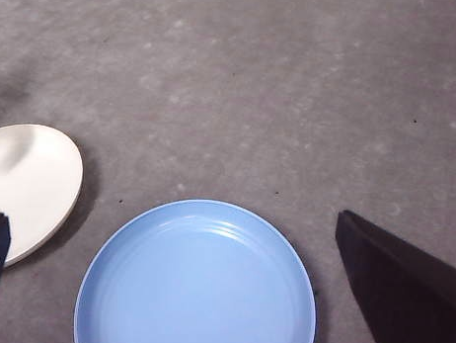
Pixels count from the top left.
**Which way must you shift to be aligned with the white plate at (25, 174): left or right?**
left

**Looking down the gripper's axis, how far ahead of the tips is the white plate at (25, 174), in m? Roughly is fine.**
I'd say 0.36 m.

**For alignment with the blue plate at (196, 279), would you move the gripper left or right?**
I'd say right.

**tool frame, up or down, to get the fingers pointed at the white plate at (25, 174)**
Go down.

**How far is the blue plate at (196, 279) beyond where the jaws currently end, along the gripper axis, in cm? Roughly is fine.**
Around 22 cm forward.

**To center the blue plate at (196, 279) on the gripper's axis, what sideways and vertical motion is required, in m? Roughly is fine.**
You'd move 0.02 m right and 0.21 m down.

